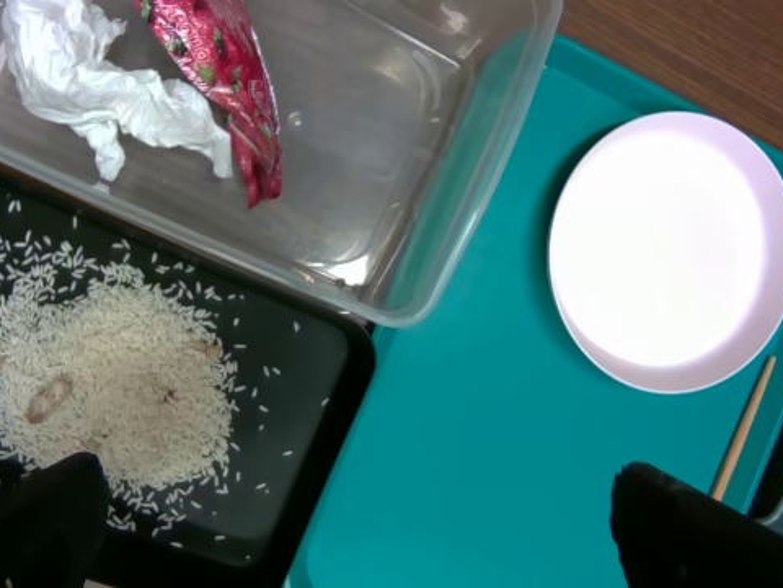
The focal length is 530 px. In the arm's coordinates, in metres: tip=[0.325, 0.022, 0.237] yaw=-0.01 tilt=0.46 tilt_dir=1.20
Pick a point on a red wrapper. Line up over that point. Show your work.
Red wrapper: at (222, 74)
Spot straight below the gripper: (296, 337)
Gap right in the picture: about -0.041 m
Gap up in the picture: about 0.148 m
Picture right, in the arm's axes = (cos(yaw), sin(yaw)) = (cos(-0.01), sin(-0.01)) = (1.000, -0.010)
Picture up, in the arm's axes = (-sin(yaw), cos(yaw)) = (0.010, 1.000)
Move = gap right * picture right + gap up * picture up = -0.041 * (1.000, -0.010) + 0.148 * (0.010, 1.000) = (-0.040, 0.148) m
Goal = tip + move = (0.325, 0.022) + (-0.040, 0.148) = (0.285, 0.170) m
Distance to move = sqrt((-0.040)^2 + 0.148^2) = 0.153 m
Lined up before the move (within 0.02 m)? 0.153 >= 0.02, so no
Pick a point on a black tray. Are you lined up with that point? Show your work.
Black tray: at (312, 407)
Spot straight below the gripper: (296, 337)
Gap right in the picture: about 0.010 m
Gap up in the picture: about -0.045 m
Picture right, in the arm's axes = (cos(yaw), sin(yaw)) = (cos(-0.01), sin(-0.01)) = (1.000, -0.010)
Picture up, in the arm's axes = (-sin(yaw), cos(yaw)) = (0.010, 1.000)
Move = gap right * picture right + gap up * picture up = 0.010 * (1.000, -0.010) + (-0.045) * (0.010, 1.000) = (0.010, -0.045) m
Goal = tip + move = (0.325, 0.022) + (0.010, -0.045) = (0.335, -0.023) m
Distance to move = sqrt(0.010^2 + (-0.045)^2) = 0.046 m
Lined up (within 0.02 m)? 0.046 >= 0.02, so no
